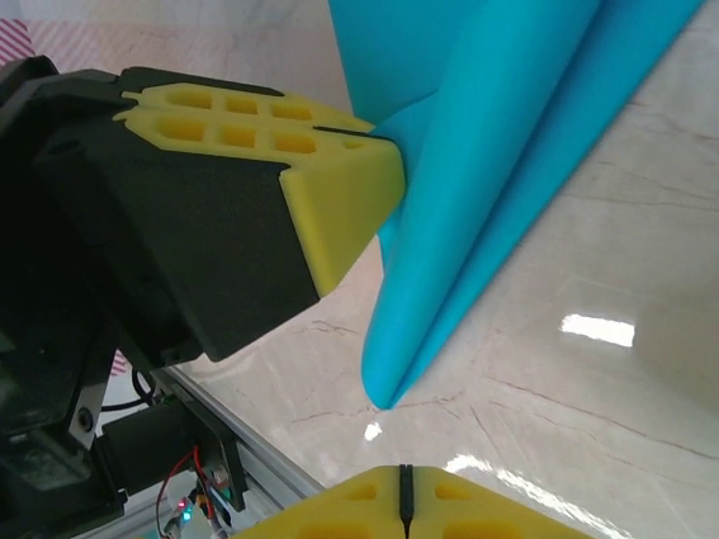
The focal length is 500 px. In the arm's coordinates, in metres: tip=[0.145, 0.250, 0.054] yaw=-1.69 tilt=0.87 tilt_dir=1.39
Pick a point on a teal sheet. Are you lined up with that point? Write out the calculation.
Teal sheet: at (539, 75)
Where the gripper would land, going straight down: (553, 400)
Error right in the picture ≈ -0.001 m
Error up in the picture ≈ 0.071 m
Picture right, in the arm's axes = (cos(yaw), sin(yaw)) = (cos(-1.69), sin(-1.69)) = (-0.119, -0.993)
Picture up, in the arm's axes = (-sin(yaw), cos(yaw)) = (0.993, -0.119)
Move = error right × picture right + error up × picture up = -0.001 × (-0.119, -0.993) + 0.071 × (0.993, -0.119) = (0.071, -0.007) m
New position = tip + move = (0.145, 0.250) + (0.071, -0.007) = (0.216, 0.243) m
Distance to move = √(0.071² + (-0.007)²) = 0.071 m
Lined up (within 0.02 m)? 0.071 ≥ 0.02, so no
